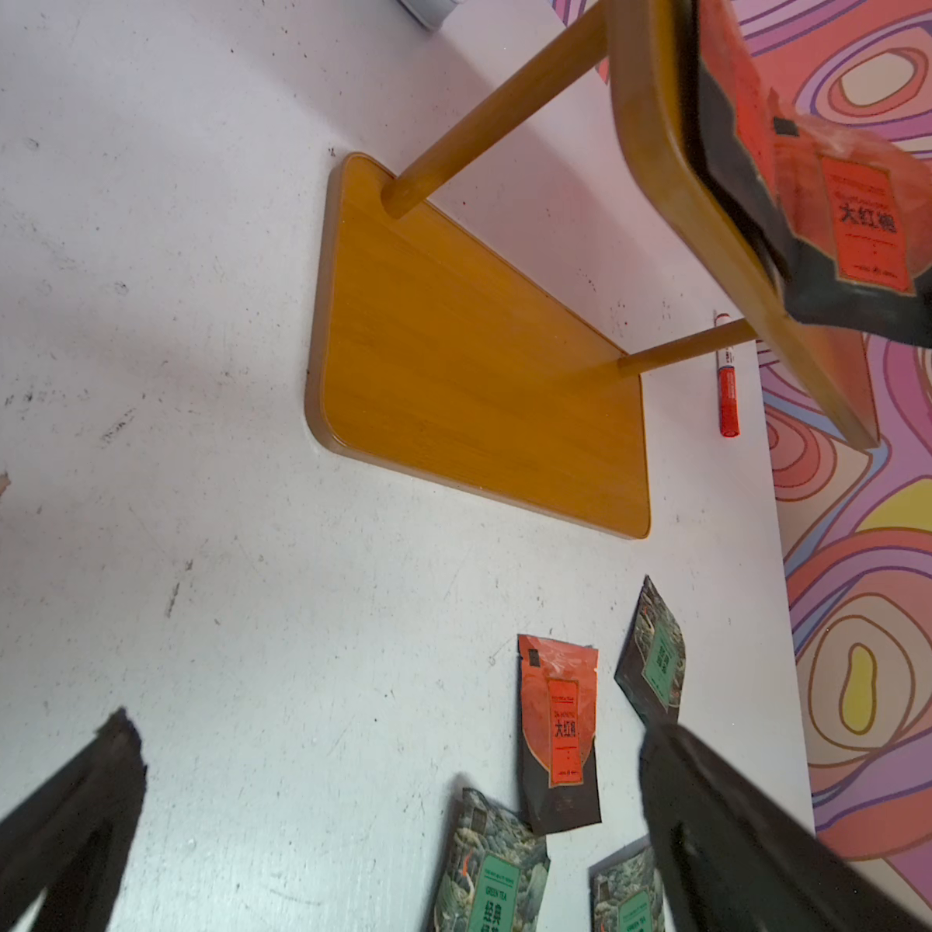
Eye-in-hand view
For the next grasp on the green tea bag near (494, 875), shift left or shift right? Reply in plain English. The answer is right.
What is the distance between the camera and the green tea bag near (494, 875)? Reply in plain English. Around 23.1 centimeters.
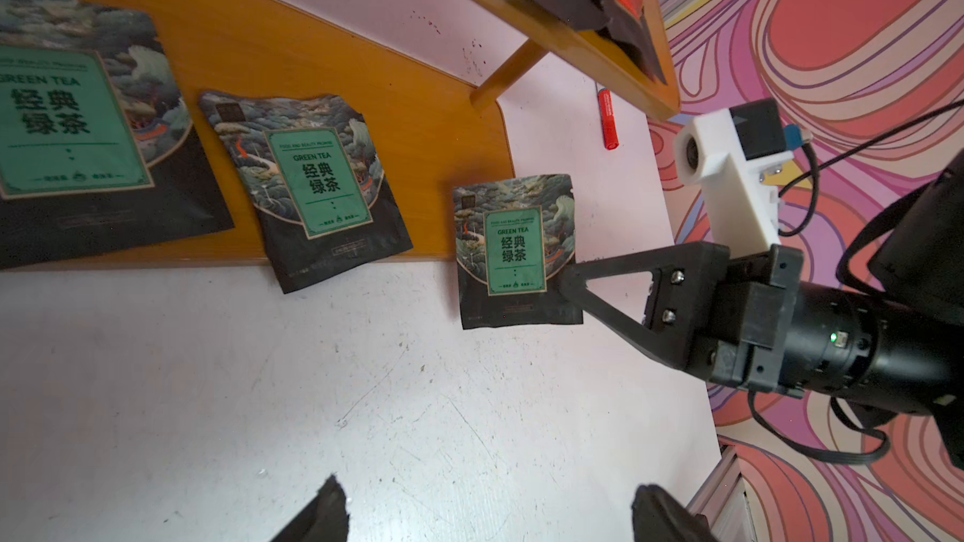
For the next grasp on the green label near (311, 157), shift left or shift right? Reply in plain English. The answer is left.
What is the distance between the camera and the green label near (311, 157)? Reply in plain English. Around 18.3 centimeters.
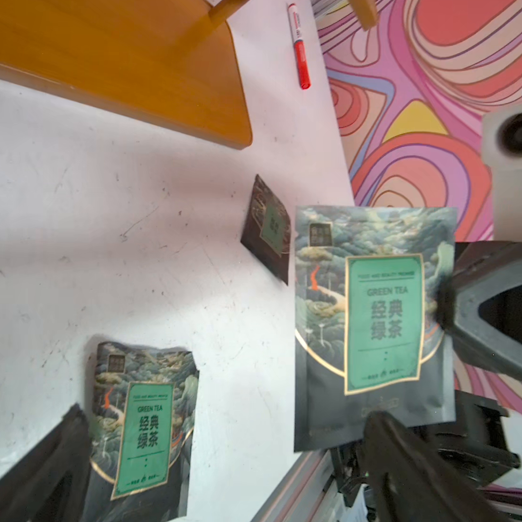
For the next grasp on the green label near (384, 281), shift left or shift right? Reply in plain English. The answer is right.
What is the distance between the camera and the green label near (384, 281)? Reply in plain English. Around 12.6 centimeters.
